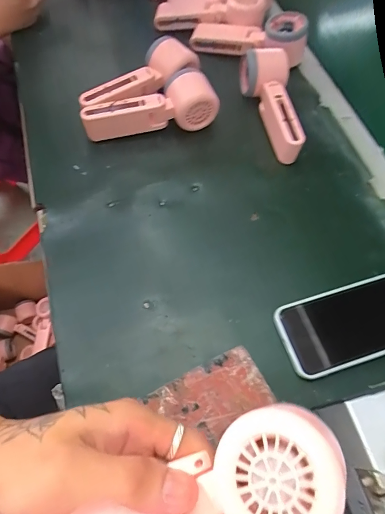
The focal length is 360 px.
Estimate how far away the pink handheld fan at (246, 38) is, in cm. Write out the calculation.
Edges: (196, 26), (306, 45)
Actual size ≈ 16.3 cm
Size in the image = √((306 - 196)² + (45 - 26)²) = 112 px
Depth = focal length · actual size / size in the image = 360 · 16.3 / 112 = 52.4 cm
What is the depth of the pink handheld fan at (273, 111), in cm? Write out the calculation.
Edges: (258, 48), (284, 164)
Actual size ≈ 15.6 cm
Size in the image = √((284 - 258)² + (164 - 48)²) = 119 px
Depth = focal length · actual size / size in the image = 360 · 15.6 / 119 = 47.2 cm
